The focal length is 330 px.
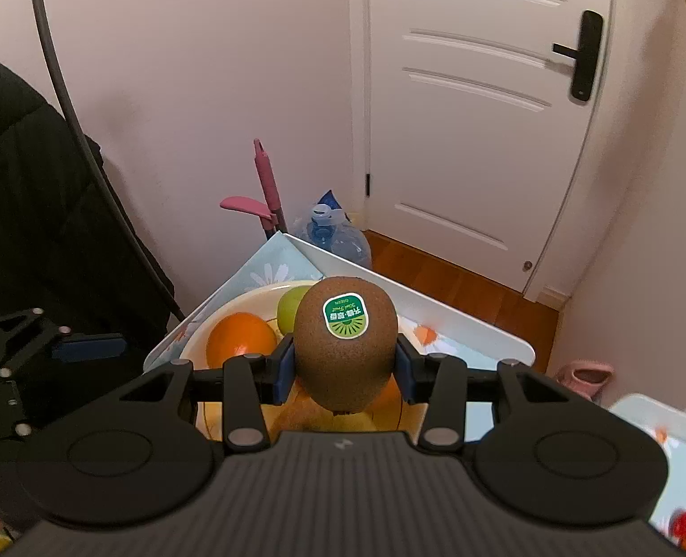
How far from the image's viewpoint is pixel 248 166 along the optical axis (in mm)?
863

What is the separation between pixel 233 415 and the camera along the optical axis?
0.07m

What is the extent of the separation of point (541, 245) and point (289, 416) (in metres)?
1.18

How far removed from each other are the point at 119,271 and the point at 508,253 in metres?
1.25

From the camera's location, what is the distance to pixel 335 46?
2.958ft

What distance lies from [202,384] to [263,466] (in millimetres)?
46

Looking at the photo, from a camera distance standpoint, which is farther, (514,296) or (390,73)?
(514,296)

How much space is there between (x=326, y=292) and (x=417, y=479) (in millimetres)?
93

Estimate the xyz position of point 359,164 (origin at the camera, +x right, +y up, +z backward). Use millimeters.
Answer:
(67, 465, -1309)

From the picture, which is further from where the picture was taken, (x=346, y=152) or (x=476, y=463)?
(x=346, y=152)

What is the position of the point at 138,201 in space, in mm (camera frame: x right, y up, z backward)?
(-445, 161, -612)

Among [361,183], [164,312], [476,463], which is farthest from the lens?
[361,183]

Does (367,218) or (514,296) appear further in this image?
(367,218)

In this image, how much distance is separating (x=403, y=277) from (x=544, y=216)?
2.053 feet

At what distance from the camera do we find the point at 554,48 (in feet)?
1.93

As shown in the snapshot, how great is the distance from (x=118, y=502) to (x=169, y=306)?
0.59 m

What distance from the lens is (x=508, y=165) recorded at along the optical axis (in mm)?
956

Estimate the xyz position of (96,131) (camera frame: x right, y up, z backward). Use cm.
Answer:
(-46.5, 26.8, -45.3)

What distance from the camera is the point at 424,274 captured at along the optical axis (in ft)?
4.52

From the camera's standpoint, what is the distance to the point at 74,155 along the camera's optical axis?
1.179 ft

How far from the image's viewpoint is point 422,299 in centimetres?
28.4

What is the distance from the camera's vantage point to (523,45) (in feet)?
2.19

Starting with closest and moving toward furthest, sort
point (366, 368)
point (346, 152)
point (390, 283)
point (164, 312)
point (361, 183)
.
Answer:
point (366, 368) → point (390, 283) → point (164, 312) → point (346, 152) → point (361, 183)
